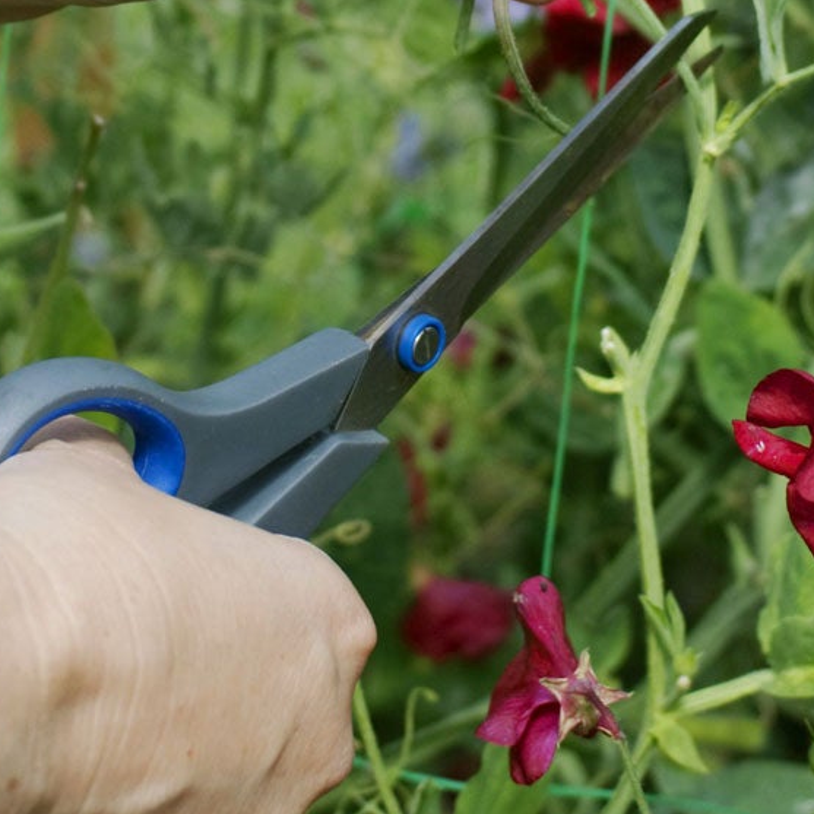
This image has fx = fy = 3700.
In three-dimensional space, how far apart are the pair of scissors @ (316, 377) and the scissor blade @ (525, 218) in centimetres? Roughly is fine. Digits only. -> 6
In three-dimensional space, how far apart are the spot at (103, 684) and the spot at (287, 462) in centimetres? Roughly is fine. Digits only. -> 11
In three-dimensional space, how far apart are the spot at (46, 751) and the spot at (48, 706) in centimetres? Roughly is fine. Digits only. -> 1
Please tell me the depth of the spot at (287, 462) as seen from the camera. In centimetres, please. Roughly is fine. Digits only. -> 74
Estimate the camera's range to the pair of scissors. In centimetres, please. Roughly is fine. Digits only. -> 72
